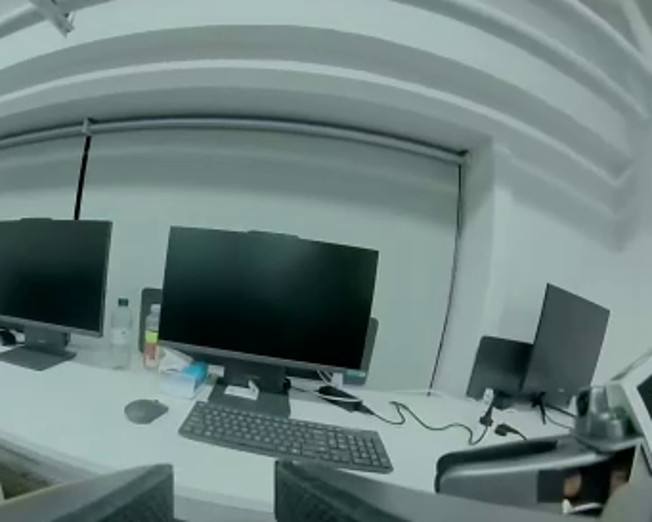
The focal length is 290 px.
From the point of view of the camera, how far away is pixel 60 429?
1.003ft

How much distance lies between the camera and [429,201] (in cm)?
136.7

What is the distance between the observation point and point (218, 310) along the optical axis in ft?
2.22

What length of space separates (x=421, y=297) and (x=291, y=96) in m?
0.97

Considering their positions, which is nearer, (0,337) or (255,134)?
(0,337)

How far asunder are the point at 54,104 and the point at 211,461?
1555 millimetres

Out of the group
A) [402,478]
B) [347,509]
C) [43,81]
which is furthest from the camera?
[43,81]

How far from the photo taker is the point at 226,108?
1.15 metres

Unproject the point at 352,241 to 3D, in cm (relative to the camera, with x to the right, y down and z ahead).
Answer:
(11.3, -8.1, 128.5)

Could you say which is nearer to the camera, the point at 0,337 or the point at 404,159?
the point at 0,337

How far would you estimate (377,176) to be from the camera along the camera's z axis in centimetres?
133.0

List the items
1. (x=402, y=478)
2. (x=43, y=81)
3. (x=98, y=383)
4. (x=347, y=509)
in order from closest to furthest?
(x=347, y=509), (x=402, y=478), (x=98, y=383), (x=43, y=81)

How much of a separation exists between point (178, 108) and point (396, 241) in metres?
1.09

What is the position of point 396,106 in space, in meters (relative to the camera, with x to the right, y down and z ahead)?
(0.293, -0.593, 1.146)

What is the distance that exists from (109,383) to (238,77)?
1160mm

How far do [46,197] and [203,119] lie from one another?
0.88m

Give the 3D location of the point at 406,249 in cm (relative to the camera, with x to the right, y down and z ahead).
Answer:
(34.7, -5.3, 133.0)

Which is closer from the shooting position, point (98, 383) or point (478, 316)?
point (98, 383)

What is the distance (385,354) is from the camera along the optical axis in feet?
4.20

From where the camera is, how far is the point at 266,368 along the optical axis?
751 millimetres

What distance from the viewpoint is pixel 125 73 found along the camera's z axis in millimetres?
952

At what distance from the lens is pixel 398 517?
0.200ft

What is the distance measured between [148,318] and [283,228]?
2.233 ft
